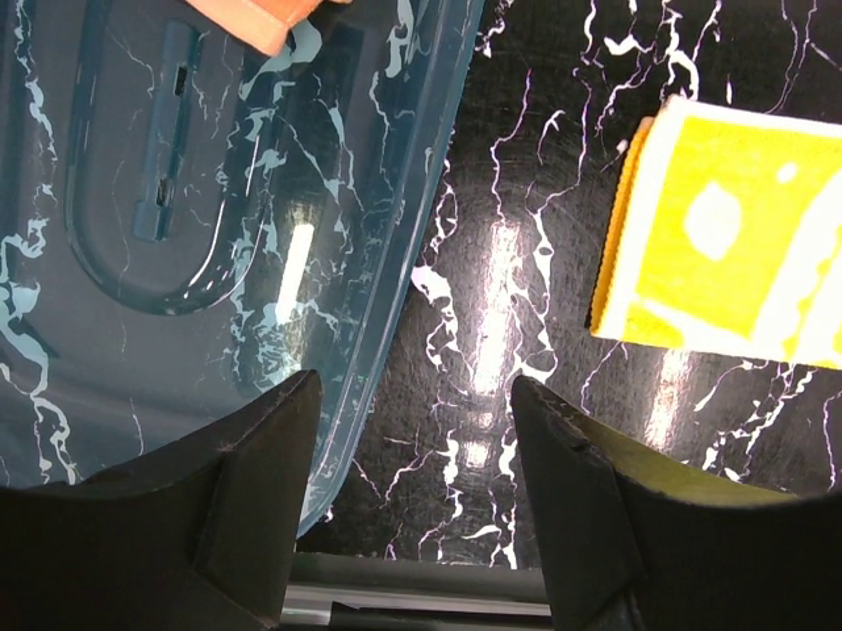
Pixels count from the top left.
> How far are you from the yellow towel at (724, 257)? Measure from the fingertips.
roughly 21.0cm
